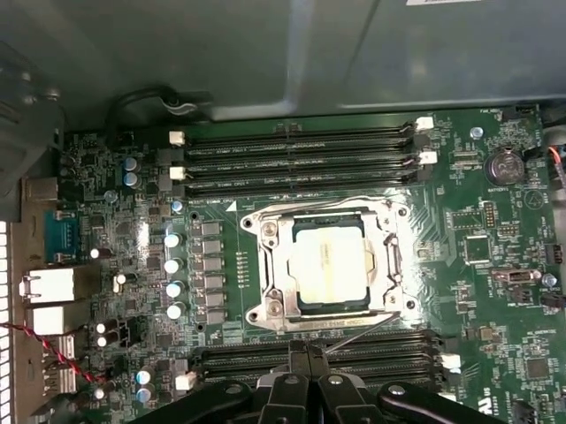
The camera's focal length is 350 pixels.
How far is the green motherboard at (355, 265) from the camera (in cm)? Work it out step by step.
Real size ≈ 27.8 cm
Edges: (100, 265), (559, 265)
Apparent size = 559 − 100 = 459 px
Depth = focal length × real size / apparent size = 350 × 27.8 / 459 = 21.2 cm
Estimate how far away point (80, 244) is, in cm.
20.8
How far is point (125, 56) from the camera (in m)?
0.144
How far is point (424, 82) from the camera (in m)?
0.184
